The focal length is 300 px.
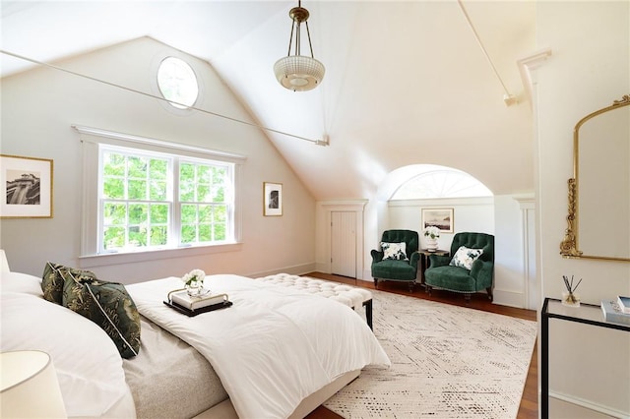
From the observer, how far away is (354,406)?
2012 millimetres

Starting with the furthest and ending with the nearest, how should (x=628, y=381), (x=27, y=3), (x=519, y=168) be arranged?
(x=519, y=168) > (x=27, y=3) > (x=628, y=381)

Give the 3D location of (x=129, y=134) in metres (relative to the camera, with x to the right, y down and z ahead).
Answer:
(-2.45, -1.00, 3.94)

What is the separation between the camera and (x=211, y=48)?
435cm

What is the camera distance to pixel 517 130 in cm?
341

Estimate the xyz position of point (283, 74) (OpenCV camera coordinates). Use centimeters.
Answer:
(-24, -103, 227)

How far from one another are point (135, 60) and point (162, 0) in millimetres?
1295

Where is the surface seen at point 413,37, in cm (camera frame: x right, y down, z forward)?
(105, -183, 317)

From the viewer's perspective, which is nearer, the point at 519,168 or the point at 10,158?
the point at 10,158

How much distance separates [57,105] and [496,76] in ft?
15.9

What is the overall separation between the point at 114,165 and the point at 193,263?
1730mm

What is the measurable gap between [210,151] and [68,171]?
5.95 feet

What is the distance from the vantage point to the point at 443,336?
3119mm

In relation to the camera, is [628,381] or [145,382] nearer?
[145,382]

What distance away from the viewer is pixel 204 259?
4.71 meters

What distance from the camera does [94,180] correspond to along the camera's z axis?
145 inches

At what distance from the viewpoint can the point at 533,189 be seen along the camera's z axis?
13.0 ft

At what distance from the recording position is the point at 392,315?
3.76 m

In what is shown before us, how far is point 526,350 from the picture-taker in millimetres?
2801

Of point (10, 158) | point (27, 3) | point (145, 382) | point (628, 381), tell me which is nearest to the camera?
point (145, 382)

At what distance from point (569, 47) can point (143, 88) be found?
14.9ft

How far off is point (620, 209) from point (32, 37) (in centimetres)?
440
